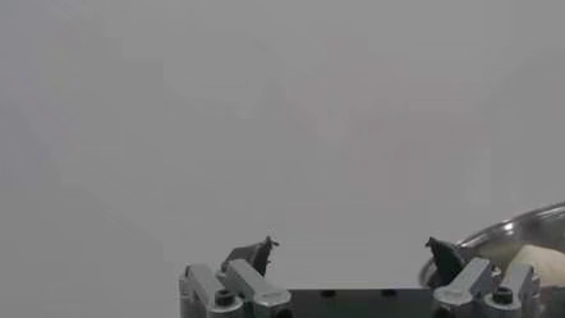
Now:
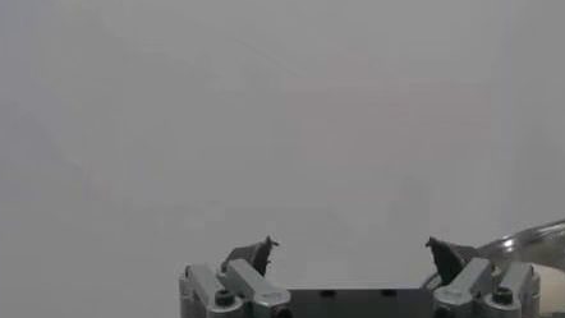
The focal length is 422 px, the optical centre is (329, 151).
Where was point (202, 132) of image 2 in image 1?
[202, 121]
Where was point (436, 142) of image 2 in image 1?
[436, 129]
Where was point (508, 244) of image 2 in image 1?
[508, 227]
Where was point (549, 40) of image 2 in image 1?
[547, 25]
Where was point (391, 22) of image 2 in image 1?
[390, 9]
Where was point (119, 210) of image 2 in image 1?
[121, 200]
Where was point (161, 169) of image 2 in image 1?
[162, 159]
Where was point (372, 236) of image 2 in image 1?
[373, 223]
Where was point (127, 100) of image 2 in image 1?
[126, 90]
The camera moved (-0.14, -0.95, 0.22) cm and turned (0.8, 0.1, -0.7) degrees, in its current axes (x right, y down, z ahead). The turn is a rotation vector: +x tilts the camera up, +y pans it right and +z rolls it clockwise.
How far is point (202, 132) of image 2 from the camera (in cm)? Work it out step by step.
Match in image 1: (202, 121)
Lens distortion: small
With the camera's turn undone = (202, 121) rotated by (-0.8, -0.1, 0.7) degrees = (202, 125)
Parallax in y = 125 − 132 = -7 px, too small to triangulate
Depth by eye ≈ 64.8 cm
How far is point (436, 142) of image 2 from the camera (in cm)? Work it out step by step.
Match in image 1: (436, 129)
Lens distortion: small
With the camera's turn undone = (436, 129) rotated by (-0.8, -0.1, 0.7) degrees = (435, 136)
Parallax in y = 136 − 142 = -6 px, too small to triangulate
Depth by eye ≈ 68.5 cm
